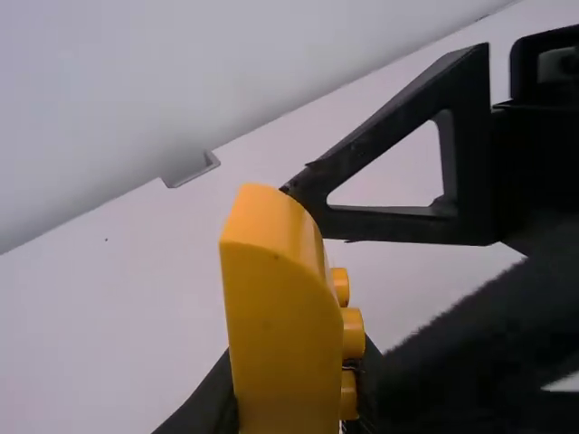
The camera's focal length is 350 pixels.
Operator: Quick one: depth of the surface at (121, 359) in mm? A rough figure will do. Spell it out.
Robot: two hundred sixty-eight millimetres
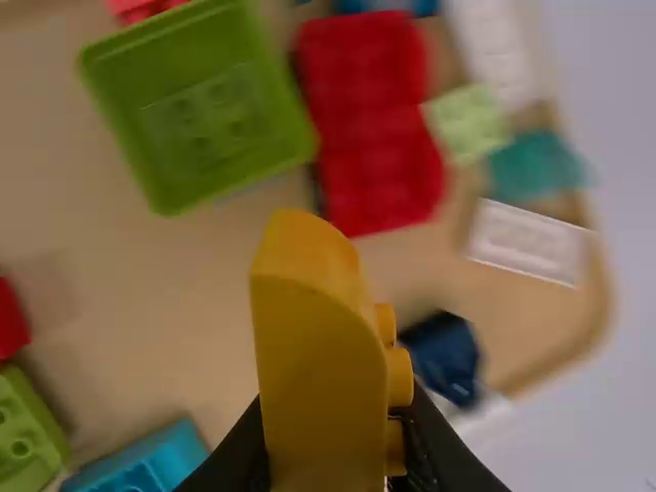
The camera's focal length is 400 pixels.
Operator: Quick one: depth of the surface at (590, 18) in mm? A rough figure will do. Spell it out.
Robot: two hundred thirty-six millimetres
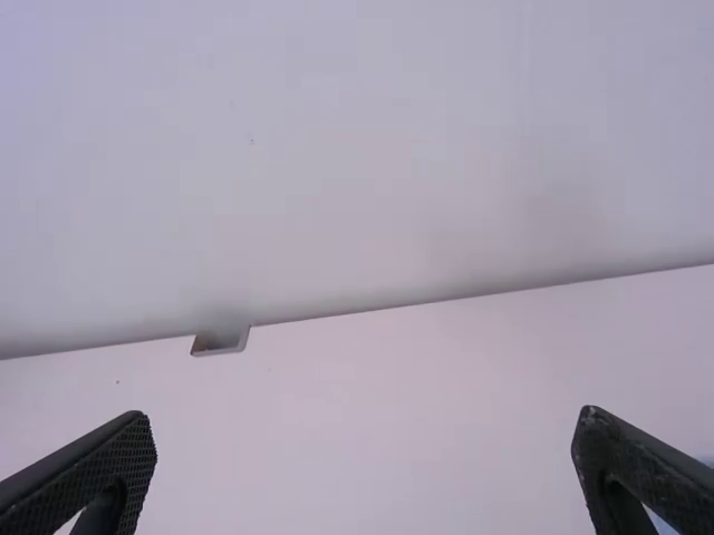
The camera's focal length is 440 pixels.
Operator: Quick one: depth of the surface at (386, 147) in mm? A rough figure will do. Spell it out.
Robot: three hundred fifty-two millimetres
